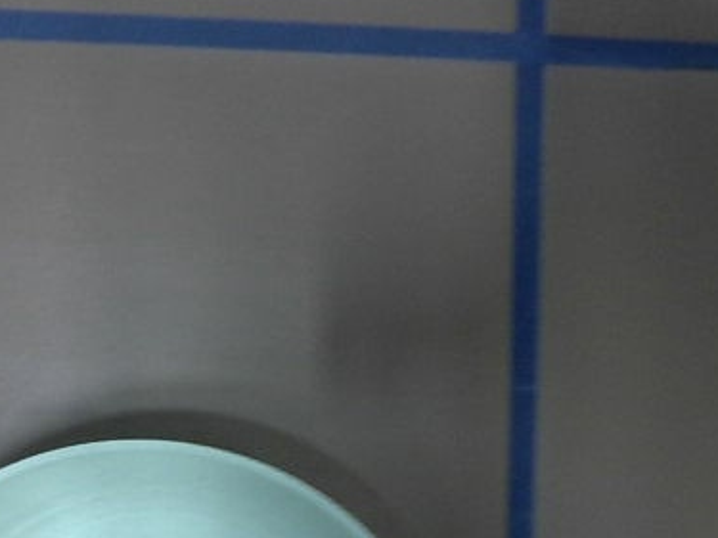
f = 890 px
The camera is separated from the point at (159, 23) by 295 mm.
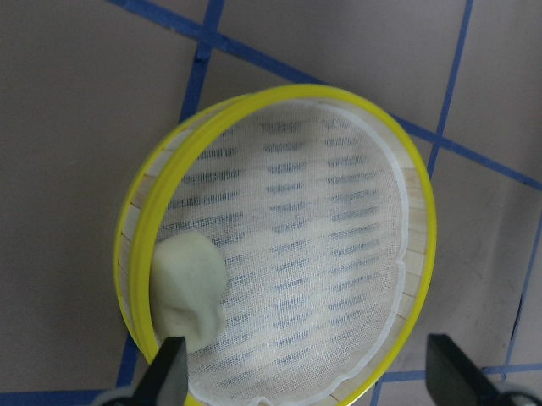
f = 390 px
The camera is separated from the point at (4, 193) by 209 mm.
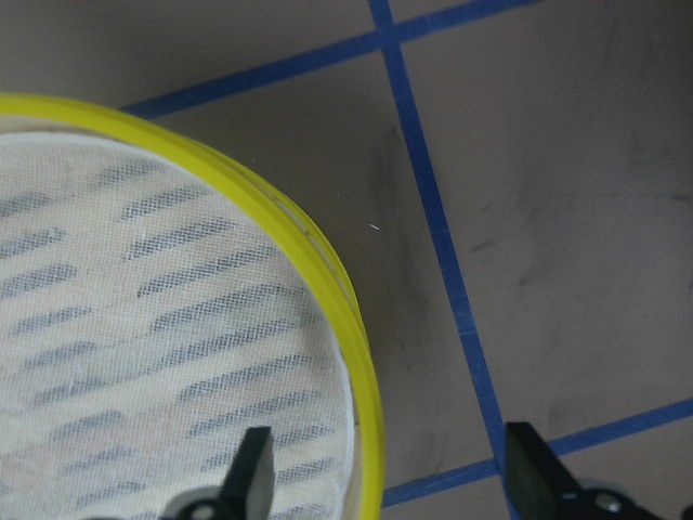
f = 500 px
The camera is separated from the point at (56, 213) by 178 mm.
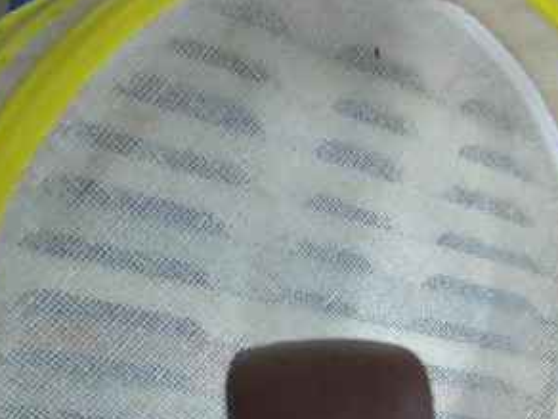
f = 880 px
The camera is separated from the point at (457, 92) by 264 mm.
